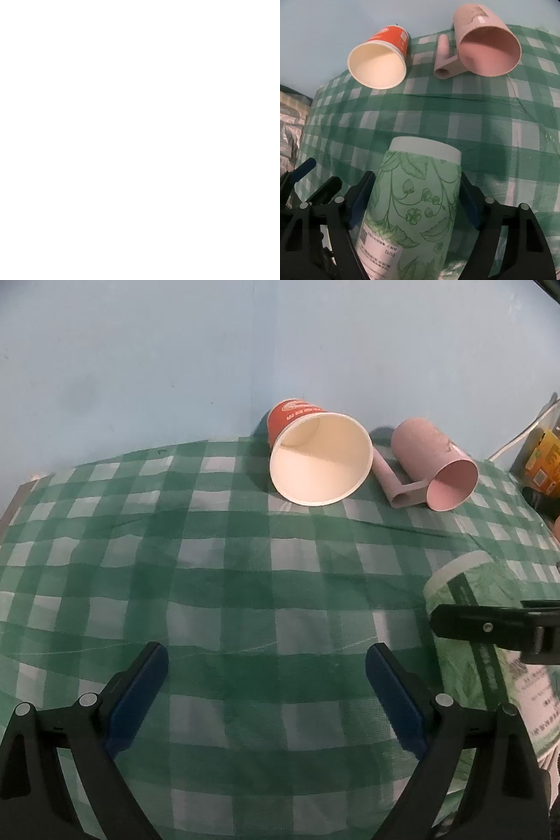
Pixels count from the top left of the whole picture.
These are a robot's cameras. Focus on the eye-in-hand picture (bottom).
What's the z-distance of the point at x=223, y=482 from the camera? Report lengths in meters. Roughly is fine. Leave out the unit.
0.24
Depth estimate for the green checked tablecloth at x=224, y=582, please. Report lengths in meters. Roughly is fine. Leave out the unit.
0.18
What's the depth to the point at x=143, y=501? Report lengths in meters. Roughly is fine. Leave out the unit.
0.22
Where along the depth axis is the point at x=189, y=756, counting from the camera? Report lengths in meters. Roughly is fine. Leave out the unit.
0.11
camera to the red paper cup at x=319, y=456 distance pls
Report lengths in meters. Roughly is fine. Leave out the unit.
0.26
